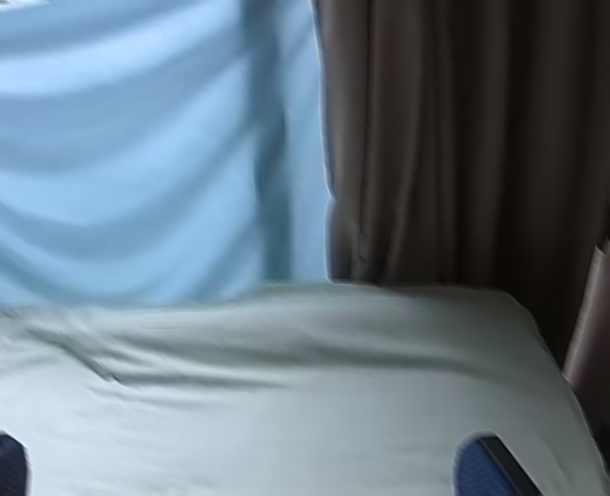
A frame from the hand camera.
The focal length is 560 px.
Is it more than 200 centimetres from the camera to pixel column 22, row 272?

no

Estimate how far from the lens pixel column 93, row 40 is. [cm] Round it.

Pixel column 93, row 40 sits about 99 centimetres away.

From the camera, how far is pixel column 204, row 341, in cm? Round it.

88 centimetres.

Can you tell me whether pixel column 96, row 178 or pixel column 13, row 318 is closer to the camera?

Pixel column 13, row 318 is the nearer one.

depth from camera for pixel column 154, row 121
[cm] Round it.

It's roughly 108 centimetres from the lens.

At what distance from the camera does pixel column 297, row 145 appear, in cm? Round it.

Approximately 113 centimetres.

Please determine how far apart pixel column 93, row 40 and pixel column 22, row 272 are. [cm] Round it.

roughly 60 centimetres

